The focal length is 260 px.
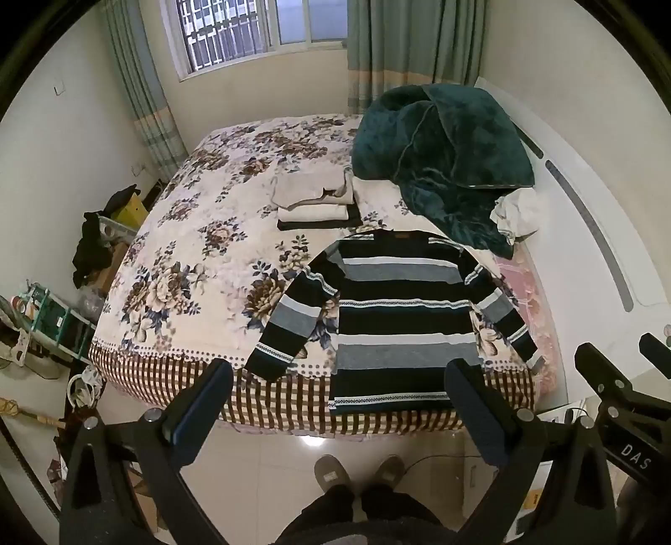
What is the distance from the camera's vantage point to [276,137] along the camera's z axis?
1187 mm

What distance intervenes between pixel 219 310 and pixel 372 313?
0.45 m

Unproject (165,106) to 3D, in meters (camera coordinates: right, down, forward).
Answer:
(-1.191, -1.262, 1.169)

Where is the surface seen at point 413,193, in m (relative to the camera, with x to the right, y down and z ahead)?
(0.294, -0.331, 0.856)

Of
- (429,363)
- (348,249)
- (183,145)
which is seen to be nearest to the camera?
(429,363)

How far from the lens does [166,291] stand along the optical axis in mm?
756

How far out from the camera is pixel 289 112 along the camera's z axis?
142.6 centimetres

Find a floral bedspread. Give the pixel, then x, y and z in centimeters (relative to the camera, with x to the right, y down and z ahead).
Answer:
(201, 234), at (-50.6, -19.2, 87.4)

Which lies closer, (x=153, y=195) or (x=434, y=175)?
(x=434, y=175)

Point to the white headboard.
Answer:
(587, 234)

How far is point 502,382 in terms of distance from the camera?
1.676ft

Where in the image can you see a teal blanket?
(440, 154)

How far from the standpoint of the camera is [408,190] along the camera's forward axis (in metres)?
0.87

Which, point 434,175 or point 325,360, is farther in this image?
point 434,175

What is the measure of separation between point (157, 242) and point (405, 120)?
3.747 ft

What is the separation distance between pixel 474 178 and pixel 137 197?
6.214 ft

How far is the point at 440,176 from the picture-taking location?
832 millimetres

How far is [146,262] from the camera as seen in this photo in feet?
2.74

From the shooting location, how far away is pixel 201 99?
1244mm

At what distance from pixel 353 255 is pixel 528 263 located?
681mm
